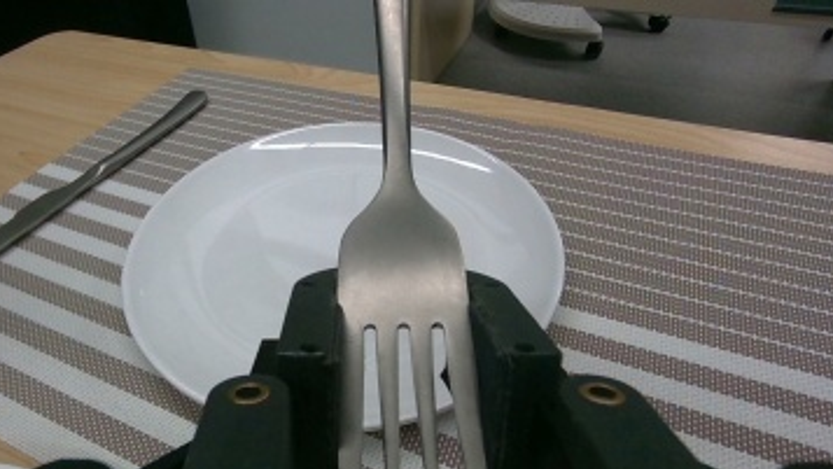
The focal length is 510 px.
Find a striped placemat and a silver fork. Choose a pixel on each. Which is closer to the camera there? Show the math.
Striped placemat: pixel (703, 316), depth ≈ 21.6 cm
Silver fork: pixel (400, 260), depth ≈ 10.2 cm
Depths: 10.2 < 21.6
Answer: silver fork
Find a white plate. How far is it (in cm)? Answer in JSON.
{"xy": [239, 232], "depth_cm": 26.5}
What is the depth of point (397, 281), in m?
0.099
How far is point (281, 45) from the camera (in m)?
1.586
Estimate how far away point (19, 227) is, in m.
0.279
